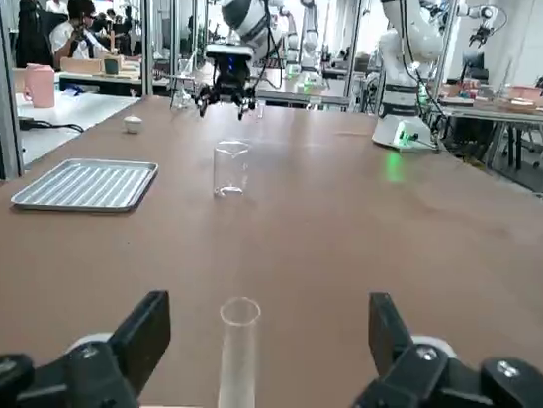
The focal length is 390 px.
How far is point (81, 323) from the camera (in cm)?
39.9
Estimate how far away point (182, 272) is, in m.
0.50
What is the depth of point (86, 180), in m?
0.76
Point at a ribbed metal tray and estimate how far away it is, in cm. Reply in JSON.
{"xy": [82, 184], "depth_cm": 74.0}
